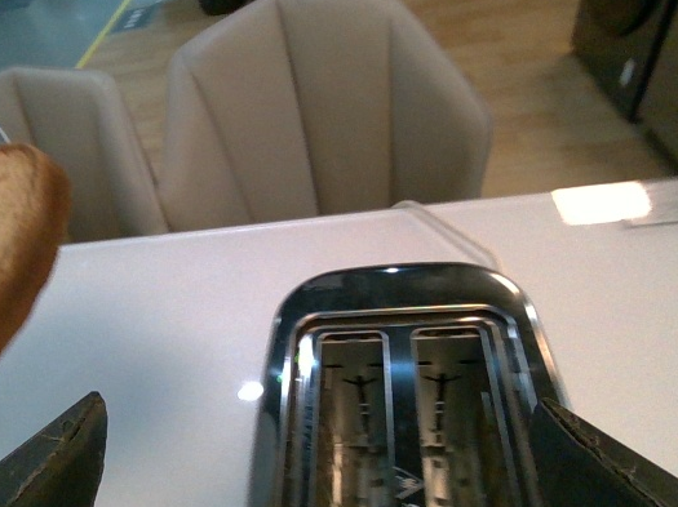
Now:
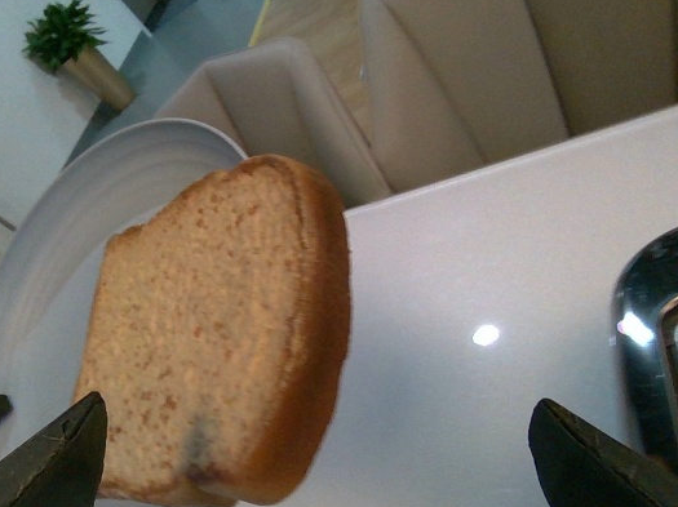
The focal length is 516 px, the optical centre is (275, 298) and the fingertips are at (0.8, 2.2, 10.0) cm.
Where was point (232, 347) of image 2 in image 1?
out of view
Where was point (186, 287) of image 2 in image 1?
out of view
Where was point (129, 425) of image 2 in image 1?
out of view
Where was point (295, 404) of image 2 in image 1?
out of view
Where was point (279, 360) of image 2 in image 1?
out of view
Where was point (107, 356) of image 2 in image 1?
out of view
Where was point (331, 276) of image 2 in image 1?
[47, 230]
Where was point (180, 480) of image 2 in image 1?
out of view
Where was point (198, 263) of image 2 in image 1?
out of view
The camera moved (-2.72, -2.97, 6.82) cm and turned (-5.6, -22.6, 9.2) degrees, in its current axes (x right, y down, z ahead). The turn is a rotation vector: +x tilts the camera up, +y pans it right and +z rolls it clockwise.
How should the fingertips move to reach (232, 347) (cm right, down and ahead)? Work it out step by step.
Match in image 1: out of view, so can't triangulate
Estimated depth ≈ 13.5 cm
Right of the camera = (x − centre x) × depth / focal length = (232 − 275) × 13.5 / 516 = -1.1 cm
Down from the camera = (y − centre y) × depth / focal length = (347 − 298) × 13.5 / 516 = 1.3 cm
Offset = (right, down, depth) − fingertips = (-1.1, 1.3, 13.5) − (0.8, 2.2, 10.0) = (-1.9, -0.9, 3.5) cm
Between the fingers? no
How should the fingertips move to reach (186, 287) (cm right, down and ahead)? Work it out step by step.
Match in image 1: out of view, so can't triangulate
Estimated depth ≈ 16.6 cm
Right of the camera = (x − centre x) × depth / focal length = (186 − 275) × 16.6 / 516 = -2.9 cm
Down from the camera = (y − centre y) × depth / focal length = (287 − 298) × 16.6 / 516 = -0.4 cm
Offset = (right, down, depth) − fingertips = (-2.9, -0.4, 16.6) − (0.8, 2.2, 10.0) = (-3.7, -2.6, 6.6) cm
Between the fingers? no
